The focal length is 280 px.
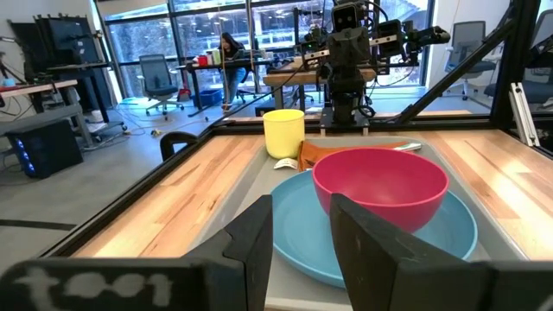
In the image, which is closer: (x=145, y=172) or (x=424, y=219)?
(x=424, y=219)

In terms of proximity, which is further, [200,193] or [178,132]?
[178,132]

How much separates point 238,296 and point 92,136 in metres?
4.704

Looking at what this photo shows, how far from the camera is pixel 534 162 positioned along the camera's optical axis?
489 mm

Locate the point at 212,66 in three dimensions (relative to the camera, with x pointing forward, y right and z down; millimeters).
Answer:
(4534, -1073, -1484)

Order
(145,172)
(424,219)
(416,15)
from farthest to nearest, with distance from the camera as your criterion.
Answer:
(416,15), (145,172), (424,219)

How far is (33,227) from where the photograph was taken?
2.068 meters

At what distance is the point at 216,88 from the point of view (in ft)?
17.764

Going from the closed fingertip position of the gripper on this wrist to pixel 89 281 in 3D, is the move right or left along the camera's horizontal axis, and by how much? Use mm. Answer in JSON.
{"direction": "left", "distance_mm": 34}

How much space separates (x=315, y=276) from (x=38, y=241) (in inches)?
93.81

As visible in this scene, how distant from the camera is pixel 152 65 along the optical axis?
5.160m

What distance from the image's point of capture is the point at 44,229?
6.662ft

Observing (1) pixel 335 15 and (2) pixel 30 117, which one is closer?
(1) pixel 335 15

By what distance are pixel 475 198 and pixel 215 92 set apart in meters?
5.395

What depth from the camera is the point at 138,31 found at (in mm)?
5181

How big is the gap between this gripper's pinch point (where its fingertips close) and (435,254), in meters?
0.054

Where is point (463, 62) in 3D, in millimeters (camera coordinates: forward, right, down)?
(646, 432, -223)

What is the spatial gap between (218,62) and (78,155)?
8.046 ft

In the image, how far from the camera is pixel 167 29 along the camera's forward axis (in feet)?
16.688

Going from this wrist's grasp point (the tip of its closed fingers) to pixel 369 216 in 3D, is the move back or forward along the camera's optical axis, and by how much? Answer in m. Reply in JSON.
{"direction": "back", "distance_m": 0.025}

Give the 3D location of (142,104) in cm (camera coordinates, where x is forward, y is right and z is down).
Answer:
(557.4, -272.4, -108.6)

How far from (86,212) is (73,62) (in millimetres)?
2627

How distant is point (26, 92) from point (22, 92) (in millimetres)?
39

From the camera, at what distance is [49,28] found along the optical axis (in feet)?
11.228

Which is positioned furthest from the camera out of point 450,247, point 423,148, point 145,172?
point 145,172

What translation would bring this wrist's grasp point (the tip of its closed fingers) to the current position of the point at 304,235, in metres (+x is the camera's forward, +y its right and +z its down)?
(0.250, 0.024, 0.080)

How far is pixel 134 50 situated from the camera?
5.325 meters
